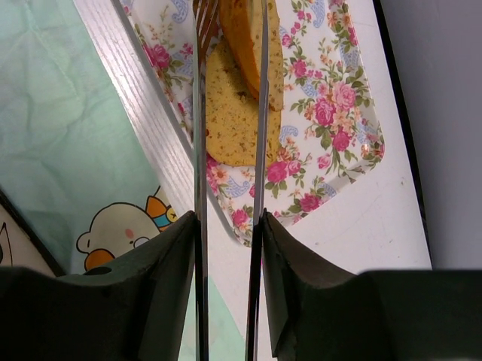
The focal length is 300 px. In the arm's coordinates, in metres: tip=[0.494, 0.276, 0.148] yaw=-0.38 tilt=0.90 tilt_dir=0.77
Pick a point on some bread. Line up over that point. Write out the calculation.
Bread: at (231, 108)
Spot straight below the gripper: (170, 191)
Gap right in the picture ≈ 0.045 m
Gap up in the picture ≈ 0.071 m
Picture right, in the arm's axes = (cos(yaw), sin(yaw)) = (cos(-0.38), sin(-0.38)) = (0.929, -0.371)
Picture up, in the arm's axes = (-sin(yaw), cos(yaw)) = (0.371, 0.929)
Move = gap right × picture right + gap up × picture up = 0.045 × (0.929, -0.371) + 0.071 × (0.371, 0.929) = (0.068, 0.049) m
New position = tip + move = (0.494, 0.276) + (0.068, 0.049) = (0.562, 0.325) m
Length of the move = √(0.068² + 0.049²) = 0.084 m
Lined up before the move (within 0.02 m)? 0.084 ≥ 0.02, so no
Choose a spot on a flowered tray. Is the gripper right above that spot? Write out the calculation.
Flowered tray: at (330, 137)
Spot straight below the gripper: (170, 191)
Gap right in the picture ≈ 0.177 m
Gap up in the picture ≈ 0.053 m
Picture right, in the arm's axes = (cos(yaw), sin(yaw)) = (cos(-0.38), sin(-0.38)) = (0.929, -0.371)
Picture up, in the arm's axes = (-sin(yaw), cos(yaw)) = (0.371, 0.929)
Move = gap right × picture right + gap up × picture up = 0.177 × (0.929, -0.371) + 0.053 × (0.371, 0.929) = (0.184, -0.016) m
New position = tip + move = (0.494, 0.276) + (0.184, -0.016) = (0.678, 0.260) m
Length of the move = √(0.184² + (-0.016)²) = 0.185 m
Lined up (within 0.02 m)? 0.185 ≥ 0.02, so no
